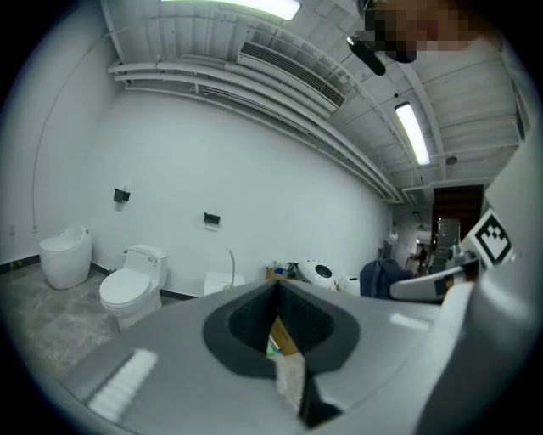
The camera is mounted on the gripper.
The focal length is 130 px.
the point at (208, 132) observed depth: 133 cm
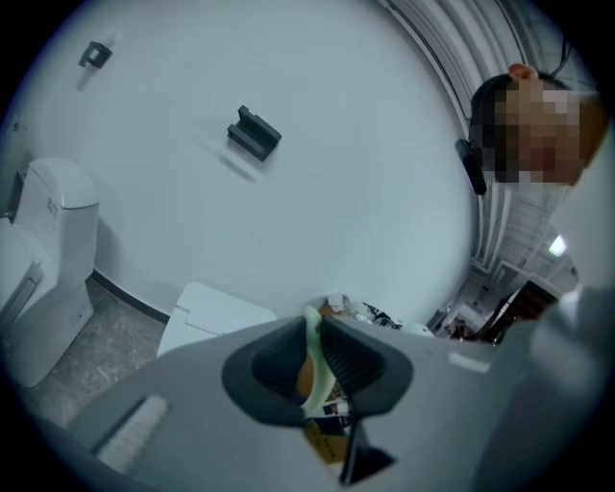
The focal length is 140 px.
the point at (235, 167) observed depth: 47 cm
